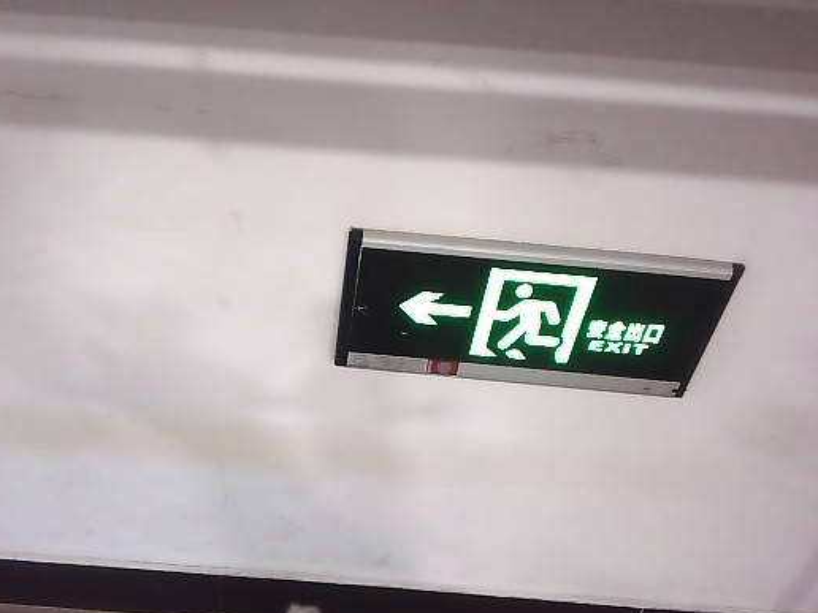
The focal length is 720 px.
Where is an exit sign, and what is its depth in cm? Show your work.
Pixel: (489, 309)
Edges: (342, 296), (712, 330)
Size in pixels = sqrt((712 - 342)^2 + (330 - 296)^2) = 372 px
Real size ≈ 37.4 cm
Depth = focal length * real size / size in pixels = 720 * 37.4 / 372 = 72.4 cm
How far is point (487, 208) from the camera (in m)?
0.67
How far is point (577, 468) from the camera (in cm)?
85.7
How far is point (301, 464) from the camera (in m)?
0.87
